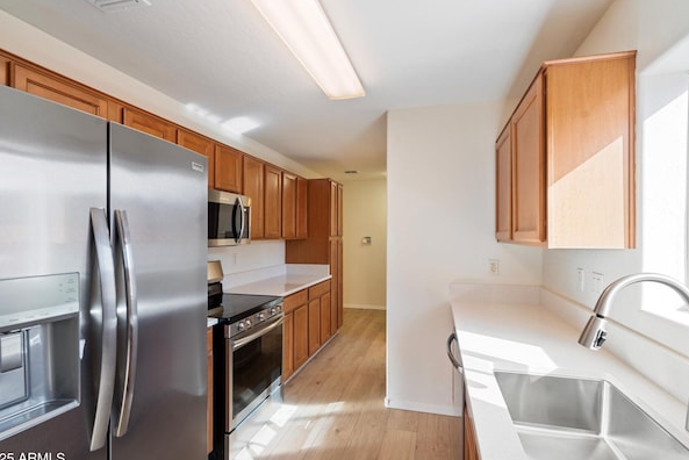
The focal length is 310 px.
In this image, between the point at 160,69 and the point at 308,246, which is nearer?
the point at 160,69

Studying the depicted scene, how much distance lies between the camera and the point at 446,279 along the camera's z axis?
2457mm

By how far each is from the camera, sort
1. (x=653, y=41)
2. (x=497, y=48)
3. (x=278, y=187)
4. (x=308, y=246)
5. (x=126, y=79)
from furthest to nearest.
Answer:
(x=308, y=246), (x=278, y=187), (x=126, y=79), (x=497, y=48), (x=653, y=41)

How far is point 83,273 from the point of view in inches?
36.6

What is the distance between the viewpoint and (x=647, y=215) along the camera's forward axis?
1135 millimetres

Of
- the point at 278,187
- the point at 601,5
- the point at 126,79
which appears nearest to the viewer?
the point at 601,5

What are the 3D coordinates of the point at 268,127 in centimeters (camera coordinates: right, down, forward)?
(-73, -100, 305)

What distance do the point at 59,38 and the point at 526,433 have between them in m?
2.85

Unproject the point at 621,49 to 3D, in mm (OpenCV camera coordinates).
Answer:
(1203, -784, 1309)

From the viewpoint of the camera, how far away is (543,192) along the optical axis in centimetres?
129

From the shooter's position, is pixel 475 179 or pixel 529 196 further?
pixel 475 179

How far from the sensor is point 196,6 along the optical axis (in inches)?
56.6

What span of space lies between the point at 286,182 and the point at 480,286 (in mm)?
2316

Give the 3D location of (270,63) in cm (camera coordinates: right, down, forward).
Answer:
(-45, -102, 191)

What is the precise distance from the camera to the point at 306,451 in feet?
6.59

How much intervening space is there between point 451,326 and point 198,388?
1821 millimetres

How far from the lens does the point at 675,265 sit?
1.10 m

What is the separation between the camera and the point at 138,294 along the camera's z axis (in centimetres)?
112

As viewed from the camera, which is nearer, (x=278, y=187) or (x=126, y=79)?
(x=126, y=79)

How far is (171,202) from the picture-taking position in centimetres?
129

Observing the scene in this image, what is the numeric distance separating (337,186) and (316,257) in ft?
3.41

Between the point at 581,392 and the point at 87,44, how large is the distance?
2.86 meters

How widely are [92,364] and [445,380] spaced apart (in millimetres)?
2310
